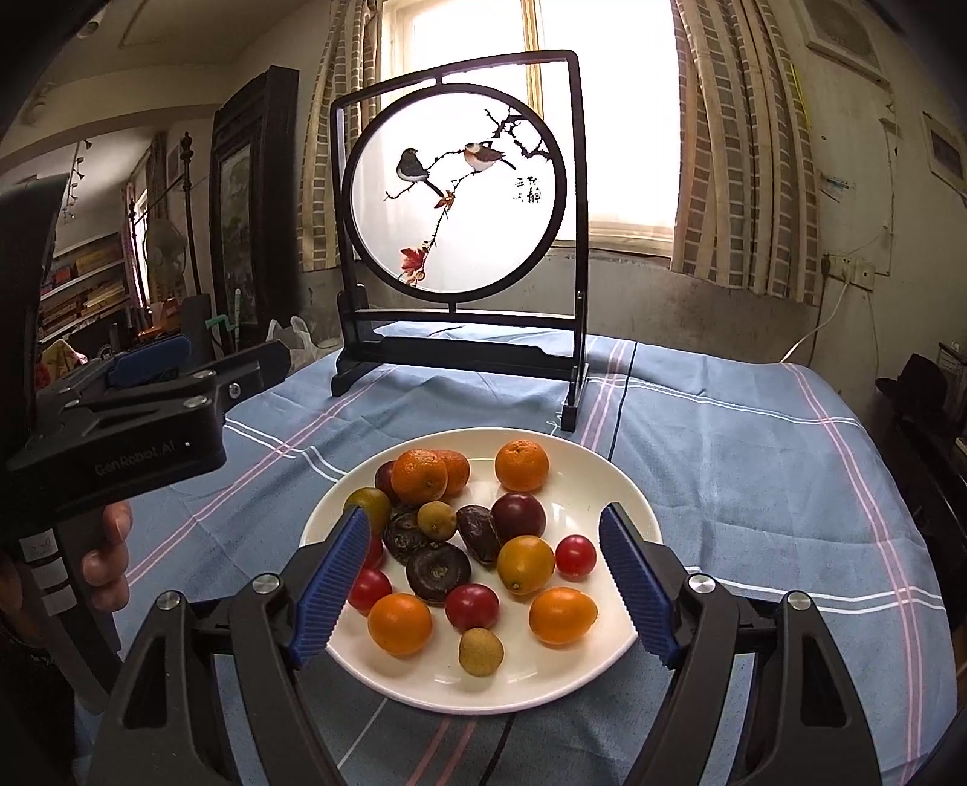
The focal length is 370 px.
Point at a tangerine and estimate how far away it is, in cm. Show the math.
Pixel: (417, 479)
Edges: (391, 477), (447, 477)
Apparent size = 447 − 391 = 56 px
Real size ≈ 4.3 cm
Distance = focal length × real size / apparent size = 370 × 4.3 / 56 = 28.4 cm
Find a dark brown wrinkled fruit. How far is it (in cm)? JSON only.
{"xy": [404, 539], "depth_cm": 24.8}
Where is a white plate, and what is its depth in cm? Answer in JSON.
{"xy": [535, 675], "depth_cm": 17.1}
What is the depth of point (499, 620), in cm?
21.0
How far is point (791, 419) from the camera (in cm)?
38.6
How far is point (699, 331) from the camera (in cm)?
96.3
